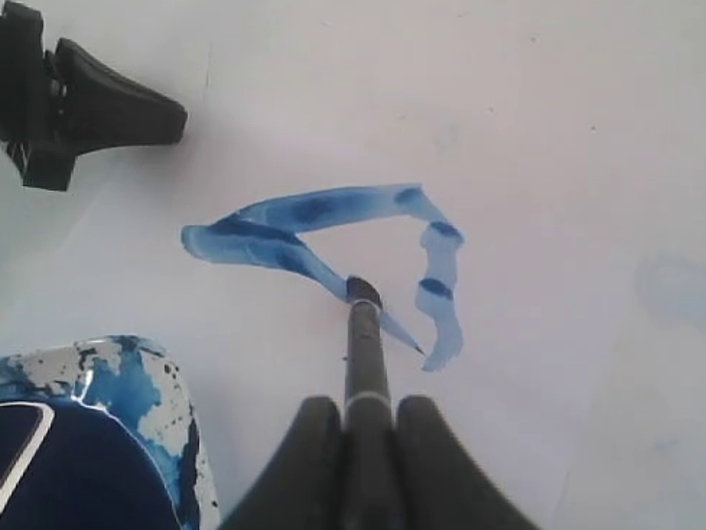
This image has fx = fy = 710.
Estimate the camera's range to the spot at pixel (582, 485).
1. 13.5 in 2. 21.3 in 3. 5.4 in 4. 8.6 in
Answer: 1. 13.5 in
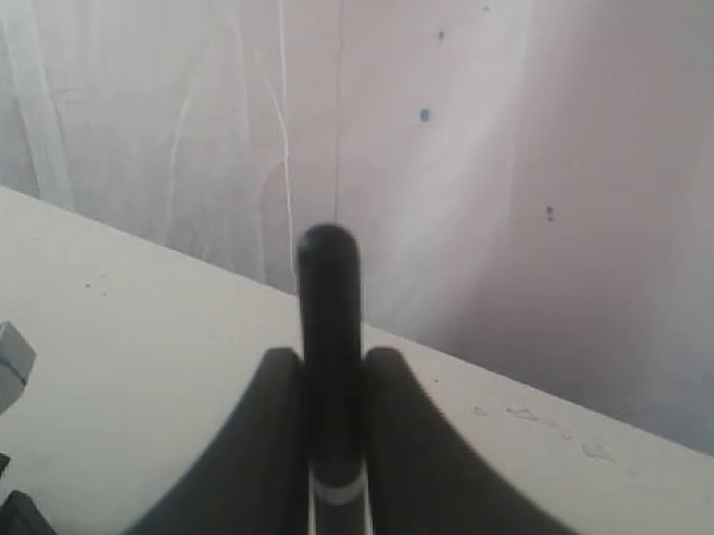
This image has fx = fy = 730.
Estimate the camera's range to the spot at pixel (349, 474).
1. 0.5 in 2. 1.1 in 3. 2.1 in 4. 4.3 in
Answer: 4. 4.3 in
